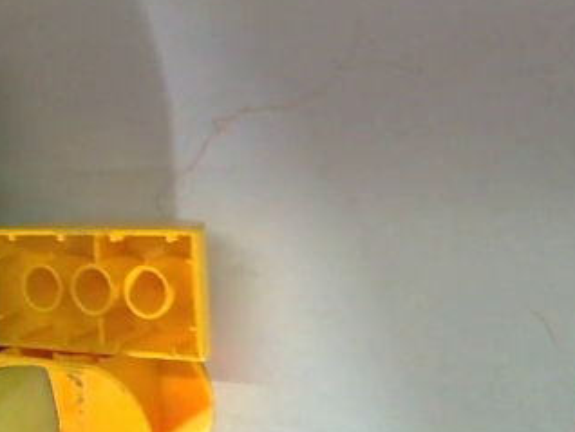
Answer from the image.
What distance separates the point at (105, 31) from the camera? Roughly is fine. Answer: 8 inches.
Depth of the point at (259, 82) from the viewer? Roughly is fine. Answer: 7 inches.
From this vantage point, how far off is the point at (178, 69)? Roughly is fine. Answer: 8 inches.
